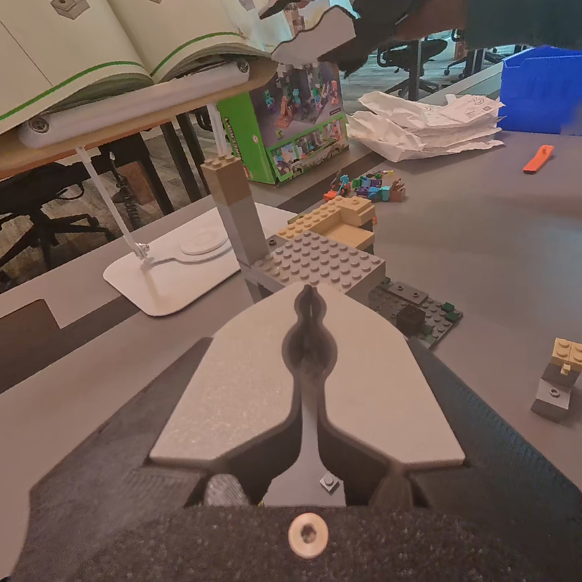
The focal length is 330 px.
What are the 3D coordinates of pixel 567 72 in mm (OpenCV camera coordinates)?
(391, -305, 449)

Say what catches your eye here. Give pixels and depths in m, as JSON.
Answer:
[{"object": "white stand", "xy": [169, 278], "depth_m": 0.387}, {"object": "green box", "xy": [283, 131], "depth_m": 0.519}, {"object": "grey table", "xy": [515, 241], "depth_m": 0.319}, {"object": "tall post", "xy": [234, 211], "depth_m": 0.183}, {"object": "book", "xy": [51, 25], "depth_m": 0.257}, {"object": "brick build", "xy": [321, 257], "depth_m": 0.194}]

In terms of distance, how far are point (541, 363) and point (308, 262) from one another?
179 millimetres

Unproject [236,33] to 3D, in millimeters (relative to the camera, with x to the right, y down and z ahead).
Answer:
(-47, -236, 322)

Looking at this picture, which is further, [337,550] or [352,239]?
[352,239]

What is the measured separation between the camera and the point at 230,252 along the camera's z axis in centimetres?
40.6

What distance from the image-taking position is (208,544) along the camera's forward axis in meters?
0.047

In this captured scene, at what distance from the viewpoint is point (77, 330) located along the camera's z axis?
0.353m

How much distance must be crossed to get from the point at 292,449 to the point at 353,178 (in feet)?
1.642

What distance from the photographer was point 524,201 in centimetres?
37.1

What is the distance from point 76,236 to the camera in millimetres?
2319

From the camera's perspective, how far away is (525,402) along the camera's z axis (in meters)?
0.195

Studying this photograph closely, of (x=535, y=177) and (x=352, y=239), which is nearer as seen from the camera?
(x=352, y=239)

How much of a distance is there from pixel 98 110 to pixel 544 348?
390 millimetres

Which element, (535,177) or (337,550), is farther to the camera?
(535,177)

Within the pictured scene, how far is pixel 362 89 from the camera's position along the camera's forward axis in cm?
425.3

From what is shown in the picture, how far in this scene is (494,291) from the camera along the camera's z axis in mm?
272

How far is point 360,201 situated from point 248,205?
86mm
